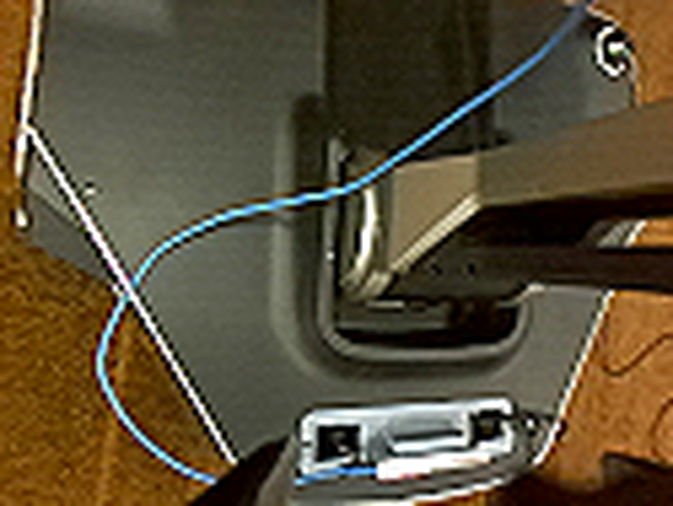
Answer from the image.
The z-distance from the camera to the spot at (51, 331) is 0.646 m.
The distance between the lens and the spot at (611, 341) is 0.986 m.
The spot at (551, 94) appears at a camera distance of 0.542 m.
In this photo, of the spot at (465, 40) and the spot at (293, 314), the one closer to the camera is the spot at (293, 314).
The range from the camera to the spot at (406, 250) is 0.320 m.
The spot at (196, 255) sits 0.384 m from the camera.
